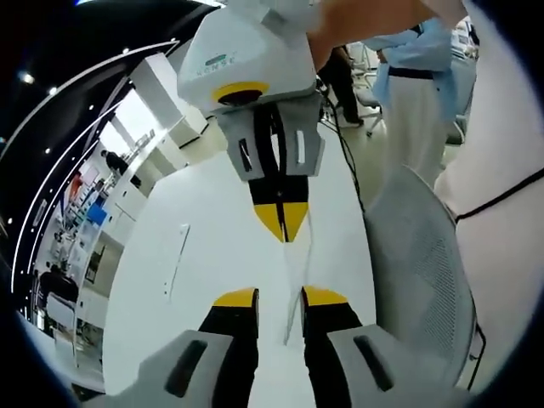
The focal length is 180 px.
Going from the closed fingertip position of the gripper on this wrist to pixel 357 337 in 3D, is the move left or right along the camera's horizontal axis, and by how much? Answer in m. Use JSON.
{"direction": "right", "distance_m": 0.034}

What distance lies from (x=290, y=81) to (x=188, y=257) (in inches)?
23.00

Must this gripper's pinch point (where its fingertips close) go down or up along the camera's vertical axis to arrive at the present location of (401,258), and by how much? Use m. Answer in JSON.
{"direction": "down", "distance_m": 0.051}

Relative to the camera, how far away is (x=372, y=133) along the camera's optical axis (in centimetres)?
166.3

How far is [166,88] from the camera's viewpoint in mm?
2690

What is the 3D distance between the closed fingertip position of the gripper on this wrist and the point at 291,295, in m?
0.26

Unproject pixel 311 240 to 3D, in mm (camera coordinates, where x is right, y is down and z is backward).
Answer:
(80, 84, -409)

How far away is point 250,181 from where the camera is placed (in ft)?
0.48

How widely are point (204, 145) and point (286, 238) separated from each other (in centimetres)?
350.8

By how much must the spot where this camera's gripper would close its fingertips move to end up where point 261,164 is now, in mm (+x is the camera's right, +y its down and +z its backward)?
(-10, -82, -15)

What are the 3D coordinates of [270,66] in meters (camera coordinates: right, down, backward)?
(-0.003, -0.055, -0.057)

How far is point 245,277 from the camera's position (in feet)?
1.34

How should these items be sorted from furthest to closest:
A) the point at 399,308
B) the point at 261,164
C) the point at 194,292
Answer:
the point at 194,292
the point at 399,308
the point at 261,164

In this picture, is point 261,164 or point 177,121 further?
point 177,121

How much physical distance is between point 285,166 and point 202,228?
1.722 ft

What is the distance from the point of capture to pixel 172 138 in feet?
11.39

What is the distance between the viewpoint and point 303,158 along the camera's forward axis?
131 millimetres

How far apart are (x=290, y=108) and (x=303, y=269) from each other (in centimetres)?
33.7

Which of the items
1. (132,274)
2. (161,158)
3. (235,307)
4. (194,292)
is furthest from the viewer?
(161,158)

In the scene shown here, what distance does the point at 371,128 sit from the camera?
1.65 meters

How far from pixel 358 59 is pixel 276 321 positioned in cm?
340.8

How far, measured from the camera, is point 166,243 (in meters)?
0.61

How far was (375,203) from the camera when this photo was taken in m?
0.36

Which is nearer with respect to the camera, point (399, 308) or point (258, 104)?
point (258, 104)

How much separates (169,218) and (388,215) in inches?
32.00

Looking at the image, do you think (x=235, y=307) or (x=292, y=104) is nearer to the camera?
(x=235, y=307)

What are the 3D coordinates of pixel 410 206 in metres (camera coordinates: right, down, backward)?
(0.235, 0.005, -0.252)
